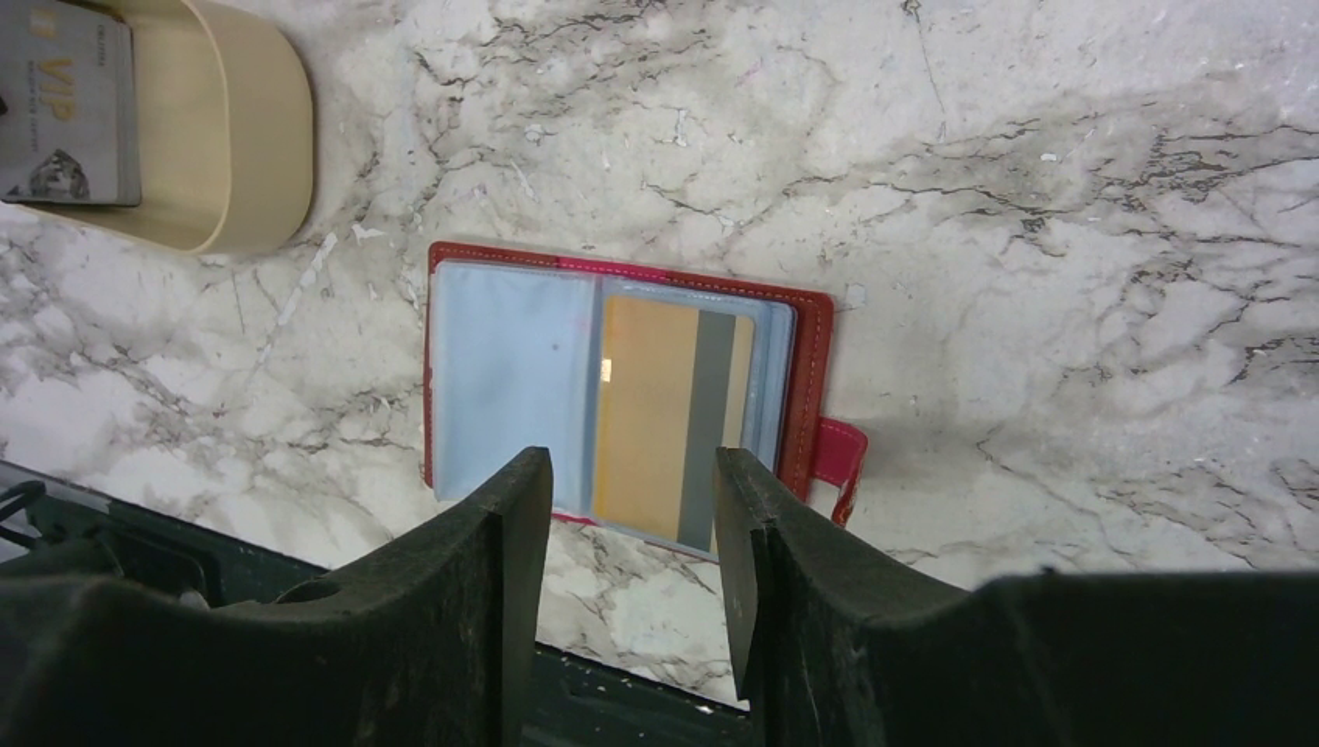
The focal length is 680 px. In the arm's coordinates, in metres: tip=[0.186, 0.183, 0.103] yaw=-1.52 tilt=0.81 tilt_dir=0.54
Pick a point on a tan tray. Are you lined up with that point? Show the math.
Tan tray: at (230, 217)
Going straight down, the gripper lands at: (748, 394)
Gap right in the image ≈ -0.204 m
Gap up in the image ≈ 0.060 m
Image right, in the arm's axes = (cos(yaw), sin(yaw)) = (cos(-1.52), sin(-1.52)) = (0.051, -0.999)
Image up, in the arm's axes = (-sin(yaw), cos(yaw)) = (0.999, 0.051)
Move = gap right × image right + gap up × image up = -0.204 × (0.051, -0.999) + 0.060 × (0.999, 0.051) = (0.050, 0.207) m
New position = tip + move = (0.186, 0.183) + (0.050, 0.207) = (0.236, 0.390) m
Distance to move = √(0.050² + 0.207²) = 0.213 m
Lined up (within 0.02 m)? 0.213 ≥ 0.02, so no
